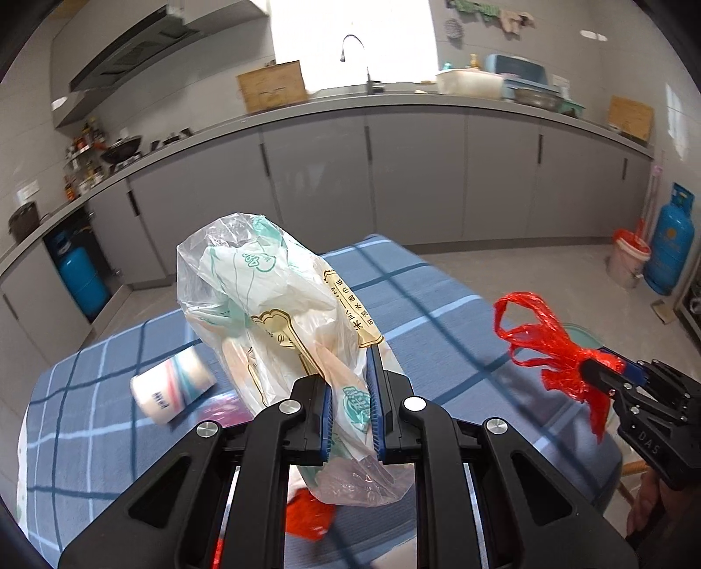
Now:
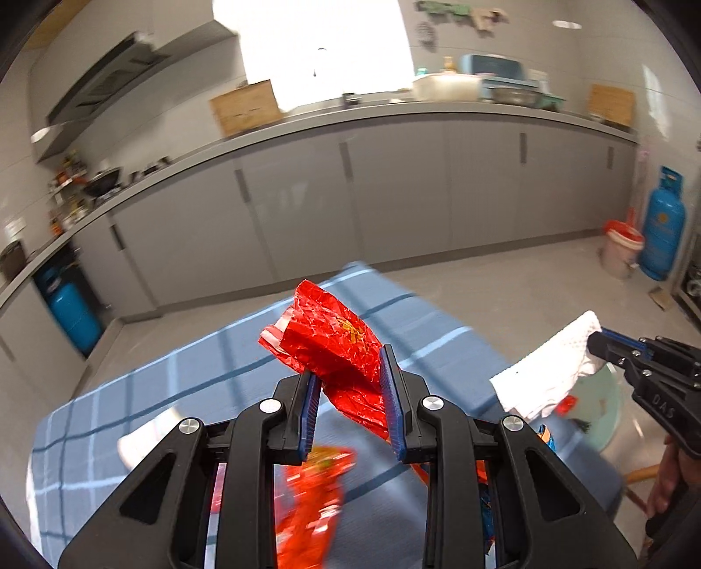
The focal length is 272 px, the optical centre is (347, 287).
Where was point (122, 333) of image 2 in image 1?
[129, 299]
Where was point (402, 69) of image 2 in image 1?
[426, 63]
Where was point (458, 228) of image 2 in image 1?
[471, 220]
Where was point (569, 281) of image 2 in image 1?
[575, 283]
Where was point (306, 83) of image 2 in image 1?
[333, 67]
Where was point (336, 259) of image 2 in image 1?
[352, 237]
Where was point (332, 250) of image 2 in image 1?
[347, 230]
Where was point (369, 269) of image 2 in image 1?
[389, 240]
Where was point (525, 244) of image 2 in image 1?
[535, 244]
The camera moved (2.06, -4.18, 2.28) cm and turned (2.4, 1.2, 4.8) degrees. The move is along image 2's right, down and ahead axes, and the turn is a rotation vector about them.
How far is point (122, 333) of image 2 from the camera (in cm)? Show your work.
Match in image 1: (129, 299)
Lens distortion: too large to triangulate
Depth ≈ 134.2 cm
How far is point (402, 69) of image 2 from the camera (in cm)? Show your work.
Match in image 1: (426, 63)
Lens distortion: too large to triangulate
Depth ≈ 117.8 cm
